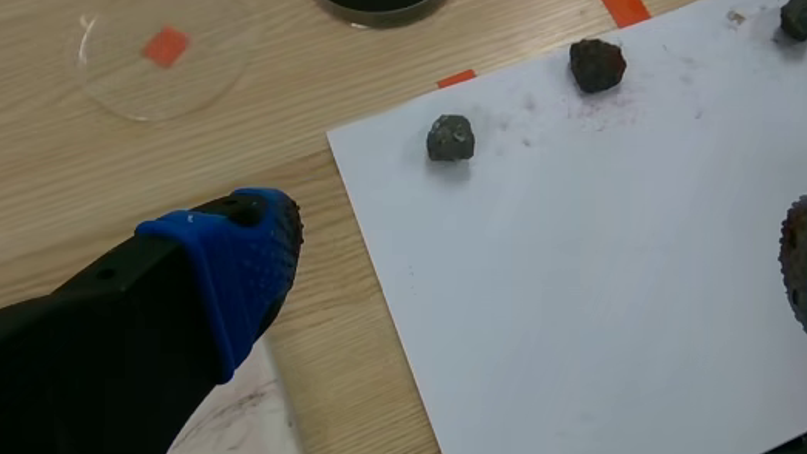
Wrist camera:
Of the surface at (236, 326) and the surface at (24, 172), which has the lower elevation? The surface at (24, 172).
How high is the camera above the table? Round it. Roughly 0.26 m.
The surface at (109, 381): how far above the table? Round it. Roughly 0.19 m.
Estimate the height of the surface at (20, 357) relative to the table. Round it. Roughly 0.21 m.
